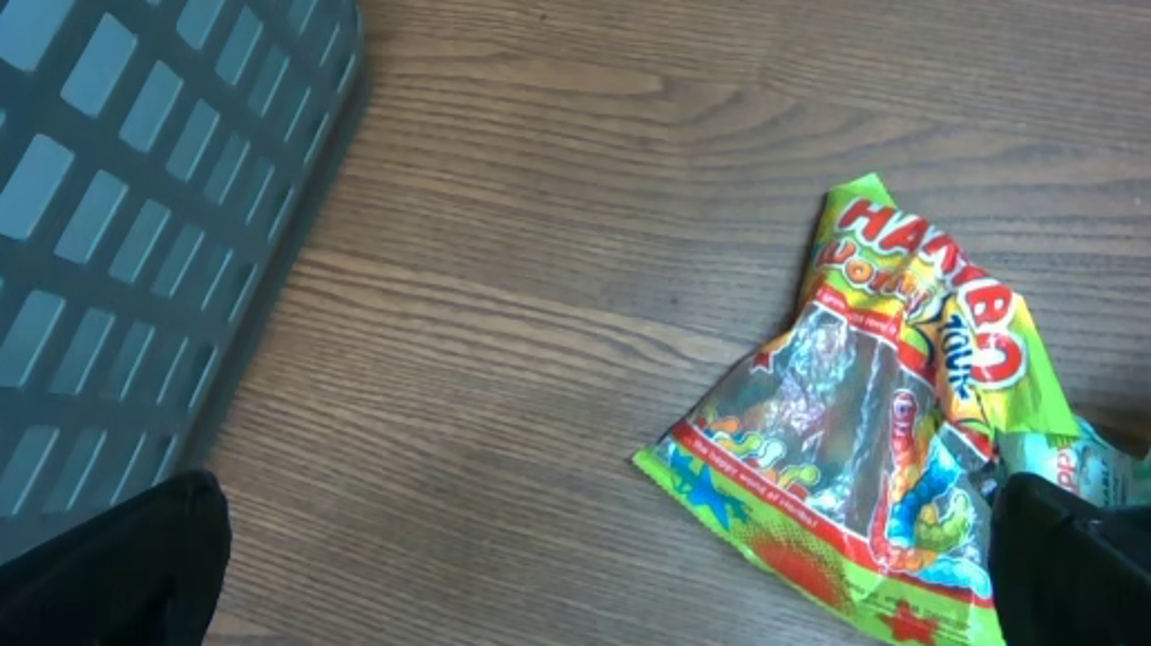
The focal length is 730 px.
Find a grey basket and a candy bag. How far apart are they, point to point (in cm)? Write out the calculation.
Grey basket: at (121, 32), depth ≈ 19.7 cm
Candy bag: at (828, 457), depth ≈ 26.7 cm
Difference in the image plane ≈ 25.4 cm
Depth difference = 26.7 - 19.7 = 7.0 cm
Distance = √(difference in the image plane² + depth difference²) = √(25.4² + 7.0²) = 26.3 cm
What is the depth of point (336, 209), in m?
0.36
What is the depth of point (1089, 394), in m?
0.30
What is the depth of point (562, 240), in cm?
34.1
